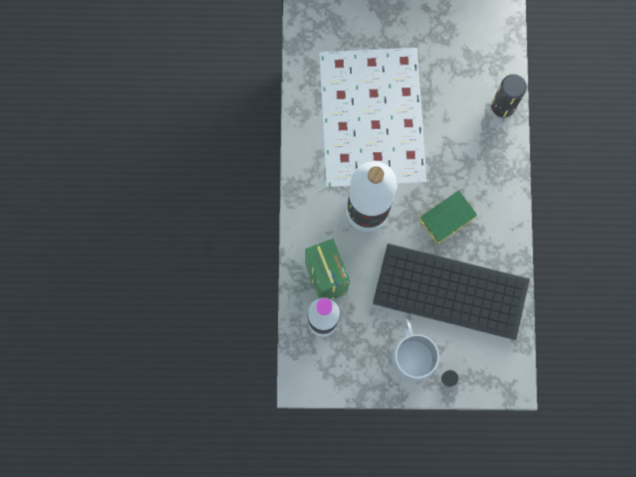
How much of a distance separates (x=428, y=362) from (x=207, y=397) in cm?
96.6

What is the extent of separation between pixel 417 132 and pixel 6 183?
1.355m

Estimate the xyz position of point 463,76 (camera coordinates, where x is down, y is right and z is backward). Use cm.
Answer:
(-34.7, 31.1, -244.5)

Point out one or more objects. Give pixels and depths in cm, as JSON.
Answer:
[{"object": "box", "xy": [327, 270], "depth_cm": 218.1}, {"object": "keyboard", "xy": [451, 291], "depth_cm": 233.7}]

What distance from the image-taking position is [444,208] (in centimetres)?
236.3

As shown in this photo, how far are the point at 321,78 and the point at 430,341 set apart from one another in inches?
24.36

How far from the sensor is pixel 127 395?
3110 mm

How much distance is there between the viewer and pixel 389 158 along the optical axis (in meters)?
2.408

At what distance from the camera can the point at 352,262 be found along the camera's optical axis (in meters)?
2.364

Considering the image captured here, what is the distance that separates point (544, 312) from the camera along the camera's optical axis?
3164 millimetres

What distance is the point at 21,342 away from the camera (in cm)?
313.6

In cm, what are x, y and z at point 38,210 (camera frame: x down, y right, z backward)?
(-7.9, -78.5, -320.8)

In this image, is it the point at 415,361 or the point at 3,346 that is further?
the point at 3,346

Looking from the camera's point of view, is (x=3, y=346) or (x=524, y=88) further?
(x=3, y=346)

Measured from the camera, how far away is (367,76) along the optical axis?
2443 millimetres

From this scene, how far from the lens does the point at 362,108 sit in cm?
242.9

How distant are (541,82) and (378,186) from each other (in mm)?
1348

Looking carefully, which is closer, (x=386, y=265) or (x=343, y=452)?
(x=386, y=265)
